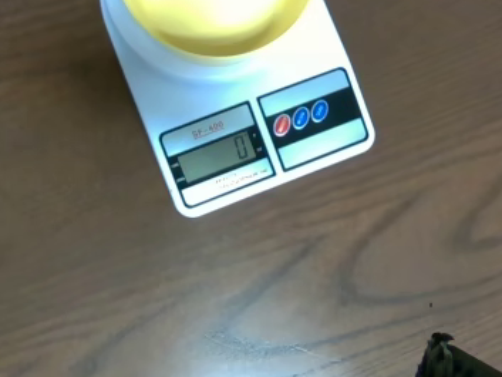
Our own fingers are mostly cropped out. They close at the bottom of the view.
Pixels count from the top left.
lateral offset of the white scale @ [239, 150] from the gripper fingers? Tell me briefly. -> That's 22mm to the right.
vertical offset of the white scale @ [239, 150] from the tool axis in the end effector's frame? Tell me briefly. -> You'd move 34mm down.
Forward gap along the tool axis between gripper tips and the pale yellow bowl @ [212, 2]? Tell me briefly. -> About 262mm, forward only.
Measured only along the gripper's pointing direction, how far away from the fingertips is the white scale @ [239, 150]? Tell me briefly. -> I'd say 235mm.
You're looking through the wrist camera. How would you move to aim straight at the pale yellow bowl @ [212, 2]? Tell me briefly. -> Correction is 3mm to the right and 60mm up.
